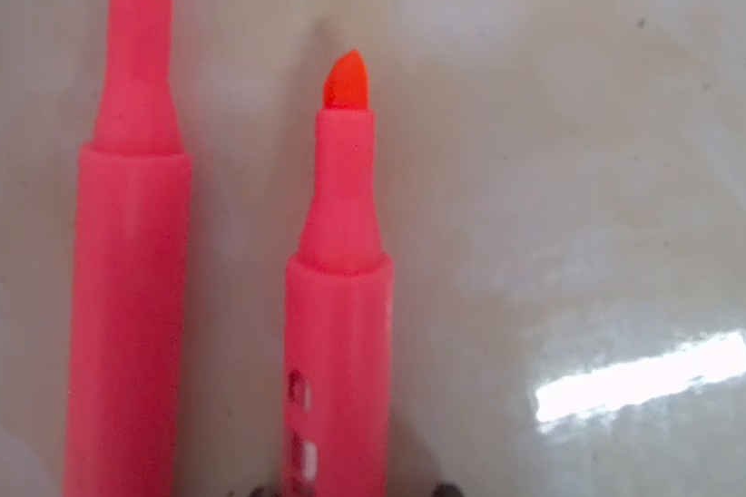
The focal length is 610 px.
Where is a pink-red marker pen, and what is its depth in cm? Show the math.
Position in the image: (339, 267)
Endpoints: (285, 384), (390, 386)
Size in pixels = sqrt((390 - 285)**2 + (386 - 384)**2) = 105 px
True size ~ 1.5 cm
Distance = focal length * true size / size in pixels = 610 * 1.5 / 105 = 8.7 cm
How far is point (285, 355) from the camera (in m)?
0.087
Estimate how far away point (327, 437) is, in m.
0.083
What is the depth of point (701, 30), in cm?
8.6
